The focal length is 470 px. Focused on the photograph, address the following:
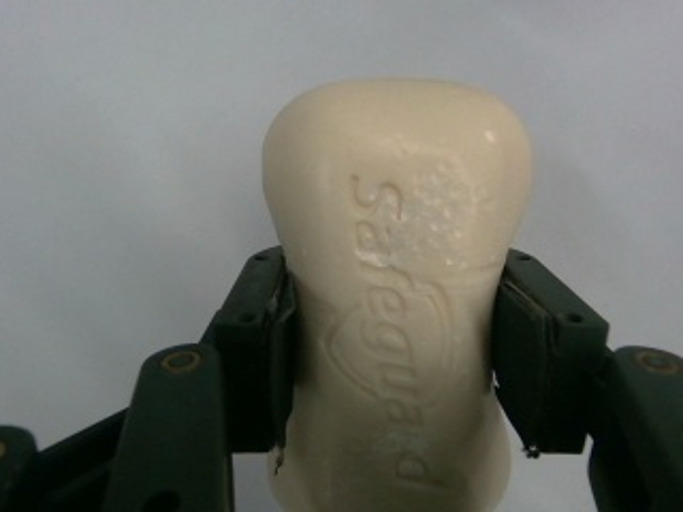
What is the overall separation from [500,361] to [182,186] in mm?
123

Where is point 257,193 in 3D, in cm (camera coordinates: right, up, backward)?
(-2.9, 2.2, -16.3)

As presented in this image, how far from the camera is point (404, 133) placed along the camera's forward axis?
75 mm

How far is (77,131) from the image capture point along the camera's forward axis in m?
0.164

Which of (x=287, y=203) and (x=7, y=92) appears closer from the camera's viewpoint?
(x=287, y=203)

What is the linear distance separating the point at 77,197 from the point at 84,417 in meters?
0.075

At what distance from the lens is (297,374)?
0.088 metres

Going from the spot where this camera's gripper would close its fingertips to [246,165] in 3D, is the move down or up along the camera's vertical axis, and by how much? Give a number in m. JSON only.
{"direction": "up", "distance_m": 0.038}

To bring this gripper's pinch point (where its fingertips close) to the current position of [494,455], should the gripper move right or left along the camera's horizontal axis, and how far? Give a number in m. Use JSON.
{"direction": "right", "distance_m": 0.019}

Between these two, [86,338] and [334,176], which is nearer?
[334,176]

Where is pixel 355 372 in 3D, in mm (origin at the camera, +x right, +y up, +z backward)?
(2, -20, -82)

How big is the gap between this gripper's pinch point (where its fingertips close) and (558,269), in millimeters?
81

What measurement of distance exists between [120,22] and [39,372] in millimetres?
126

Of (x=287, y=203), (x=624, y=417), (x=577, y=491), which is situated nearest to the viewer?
(x=624, y=417)

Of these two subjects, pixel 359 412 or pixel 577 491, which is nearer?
pixel 359 412

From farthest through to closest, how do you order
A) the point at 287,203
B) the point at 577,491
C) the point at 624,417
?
1. the point at 577,491
2. the point at 287,203
3. the point at 624,417

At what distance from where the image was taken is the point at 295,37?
0.547 ft

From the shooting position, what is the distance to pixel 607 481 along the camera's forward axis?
6.6cm

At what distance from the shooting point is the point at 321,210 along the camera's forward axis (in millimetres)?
77

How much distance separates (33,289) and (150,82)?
0.270 feet

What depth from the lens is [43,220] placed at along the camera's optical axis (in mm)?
161

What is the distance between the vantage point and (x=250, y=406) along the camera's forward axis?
2.88 inches

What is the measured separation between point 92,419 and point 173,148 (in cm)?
9.6

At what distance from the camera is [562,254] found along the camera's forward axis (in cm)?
16.1

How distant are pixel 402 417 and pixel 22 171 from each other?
6.19 inches

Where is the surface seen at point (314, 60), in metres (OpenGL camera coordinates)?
(-0.009, 0.070, -0.166)

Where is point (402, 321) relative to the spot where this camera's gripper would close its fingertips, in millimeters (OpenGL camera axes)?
(0, -5, 33)
